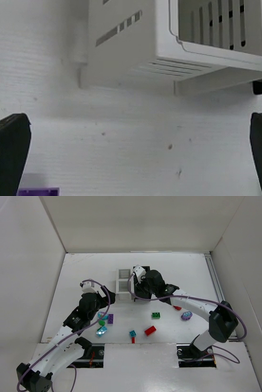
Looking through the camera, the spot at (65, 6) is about 334mm away.
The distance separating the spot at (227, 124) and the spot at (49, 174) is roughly 196mm.
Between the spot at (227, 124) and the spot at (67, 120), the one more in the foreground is the spot at (67, 120).
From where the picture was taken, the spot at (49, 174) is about 309mm away.
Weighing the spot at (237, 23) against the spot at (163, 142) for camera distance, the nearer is the spot at (237, 23).
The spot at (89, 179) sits 323mm from the camera.
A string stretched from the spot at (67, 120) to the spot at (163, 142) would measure 97mm.
